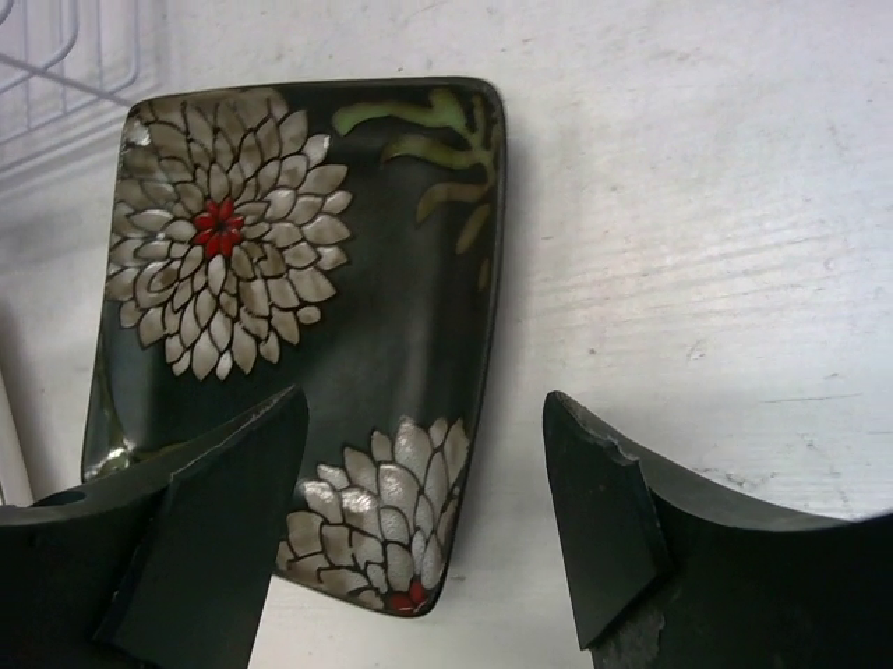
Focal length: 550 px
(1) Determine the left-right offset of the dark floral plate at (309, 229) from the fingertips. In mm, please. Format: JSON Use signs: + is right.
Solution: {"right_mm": -53}
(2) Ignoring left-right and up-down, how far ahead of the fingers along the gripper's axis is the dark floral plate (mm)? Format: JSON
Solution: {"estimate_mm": 102}
